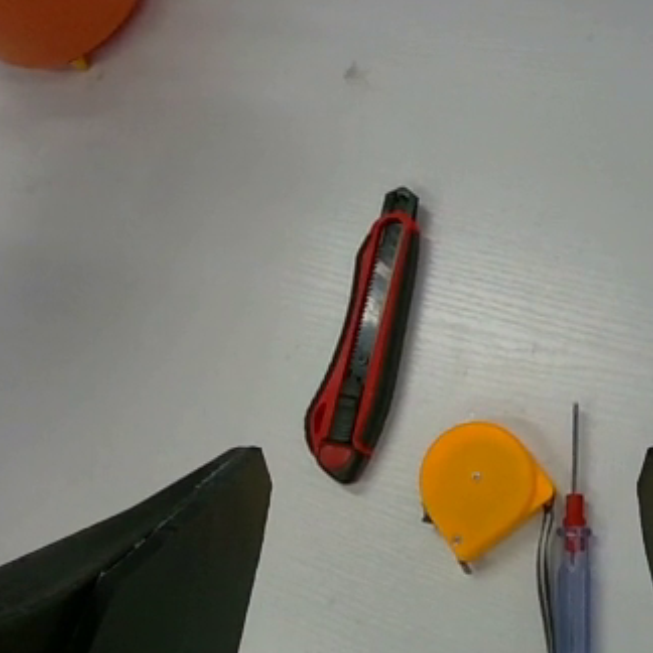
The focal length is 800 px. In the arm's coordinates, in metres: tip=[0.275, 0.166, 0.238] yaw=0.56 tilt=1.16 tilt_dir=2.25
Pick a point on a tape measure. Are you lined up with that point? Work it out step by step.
Tape measure: at (482, 486)
Spot straight below the gripper: (590, 541)
Offset right in the image ~ -0.047 m
Offset up in the image ~ 0.025 m
Image right, in the arm's axes = (cos(yaw), sin(yaw)) = (cos(0.56), sin(0.56)) = (0.847, 0.531)
Image up, in the arm's axes = (-sin(yaw), cos(yaw)) = (-0.531, 0.847)
Move = offset right * image right + offset up * image up = -0.047 * (0.847, 0.531) + 0.025 * (-0.531, 0.847) = (-0.053, -0.004) m
Target = tip + move = (0.275, 0.166) + (-0.053, -0.004) = (0.222, 0.162) m
Length of the move = sqrt((-0.053)**2 + (-0.004)**2) = 0.053 m
Lined up (within 0.02 m)? 0.053 >= 0.02, so no
